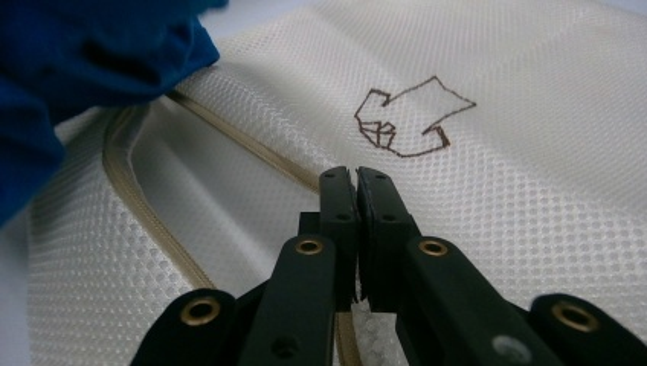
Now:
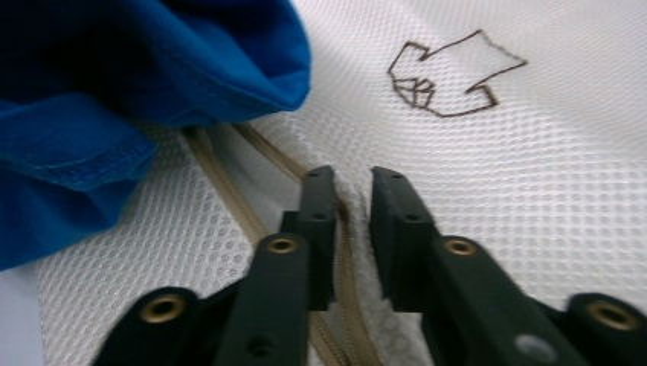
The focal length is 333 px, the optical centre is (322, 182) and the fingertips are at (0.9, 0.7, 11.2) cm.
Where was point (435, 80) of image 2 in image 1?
[396, 123]
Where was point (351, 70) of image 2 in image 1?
[322, 114]
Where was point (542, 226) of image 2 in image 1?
[495, 249]
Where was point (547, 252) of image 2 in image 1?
[499, 270]
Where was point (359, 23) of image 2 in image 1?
[329, 73]
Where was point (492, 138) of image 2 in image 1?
[444, 177]
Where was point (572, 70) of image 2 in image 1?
[515, 112]
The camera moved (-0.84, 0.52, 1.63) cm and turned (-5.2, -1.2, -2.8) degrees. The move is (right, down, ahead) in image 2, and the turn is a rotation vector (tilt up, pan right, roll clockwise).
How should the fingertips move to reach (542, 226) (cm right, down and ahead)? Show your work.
Match in image 1: (495, 249)
Lens distortion: small
Corrected for the turn = (495, 249) rotated by (5.2, 1.2, 2.8) degrees = (498, 227)
Shift in x = 498 - 542 = -44 px
Pixels from centre = 498 - 322 = 176 px
Depth = (focal length × move right - pixels from centre × move ahead) / shift = (333 × (-0.84) - 176 × 1.63) / (-44) = (-279.72 - 286.88) / (-44) = -566.6 / (-44) = 12.9 cm
Right of the camera = (x - centre x) × depth / focal length = (542 - 322) × 12.9 / 333 = 8.5 cm
Down from the camera = (y - centre y) × depth / focal length = (226 - 182) × 12.9 / 333 = 1.7 cm
From the fingertips = (right, down, depth) - fingertips = (8.5, 1.7, 12.9) - (0.9, 0.7, 11.2) = (7.6, 1.0, 1.7) cm
Between the fingers? no
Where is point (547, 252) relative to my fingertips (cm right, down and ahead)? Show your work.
Match in image 1: (499, 270)
Lens distortion: small
Corrected for the turn = (499, 270) rotated by (5.2, 1.2, 2.8) degrees = (500, 248)
Shift in x = 500 - 547 = -47 px
Pixels from centre = 500 - 322 = 178 px
Depth = (focal length × move right - pixels from centre × move ahead) / shift = (333 × (-0.84) - 178 × 1.63) / (-47) = (-279.72 - 290.14) / (-47) = -569.86 / (-47) = 12.1 cm
Right of the camera = (x - centre x) × depth / focal length = (547 - 322) × 12.1 / 333 = 8.2 cm
Down from the camera = (y - centre y) × depth / focal length = (252 - 182) × 12.1 / 333 = 2.5 cm
From the fingertips = (right, down, depth) - fingertips = (8.2, 2.5, 12.1) - (0.9, 0.7, 11.2) = (7.3, 1.8, 0.9) cm
Between the fingers? no
